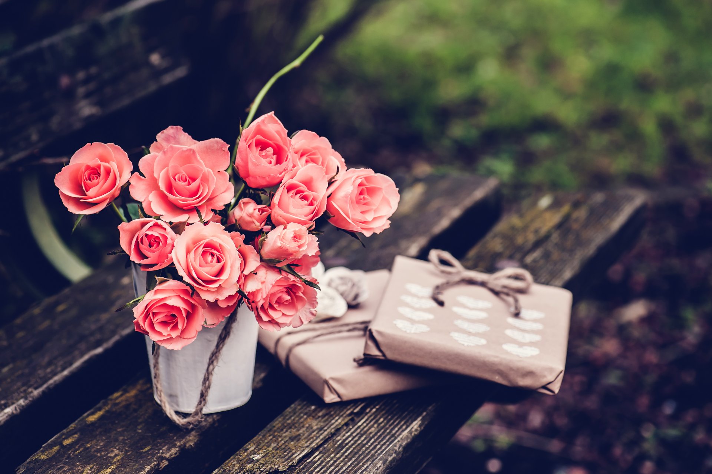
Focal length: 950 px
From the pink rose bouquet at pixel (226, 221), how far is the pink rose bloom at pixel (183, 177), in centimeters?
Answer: roughly 4.2 cm
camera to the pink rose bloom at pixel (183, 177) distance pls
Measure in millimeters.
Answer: roughly 537 mm
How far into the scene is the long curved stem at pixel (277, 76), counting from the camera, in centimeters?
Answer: roughly 60.7 cm
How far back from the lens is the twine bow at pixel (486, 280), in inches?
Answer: roughly 26.6 in
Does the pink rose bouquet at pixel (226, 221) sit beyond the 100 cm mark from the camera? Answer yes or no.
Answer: no
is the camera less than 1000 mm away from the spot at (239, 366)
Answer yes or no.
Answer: yes
